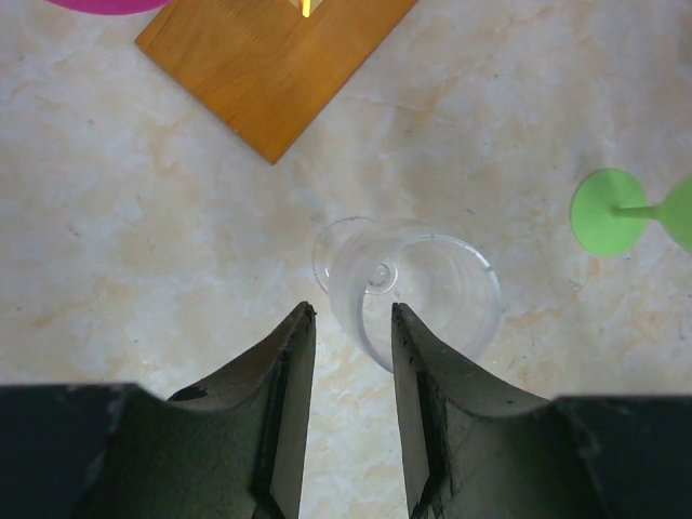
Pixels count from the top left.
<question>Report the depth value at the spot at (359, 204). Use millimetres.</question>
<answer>333 millimetres.</answer>
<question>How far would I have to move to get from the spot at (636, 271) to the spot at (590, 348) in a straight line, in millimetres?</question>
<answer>81 millimetres.</answer>
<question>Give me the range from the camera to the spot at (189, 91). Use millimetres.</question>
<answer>288 millimetres.</answer>
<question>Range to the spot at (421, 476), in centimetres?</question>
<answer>8.1 centimetres.</answer>
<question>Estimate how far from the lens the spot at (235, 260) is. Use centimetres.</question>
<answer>32.3 centimetres.</answer>
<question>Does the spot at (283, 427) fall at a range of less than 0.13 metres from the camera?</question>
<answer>Yes.</answer>
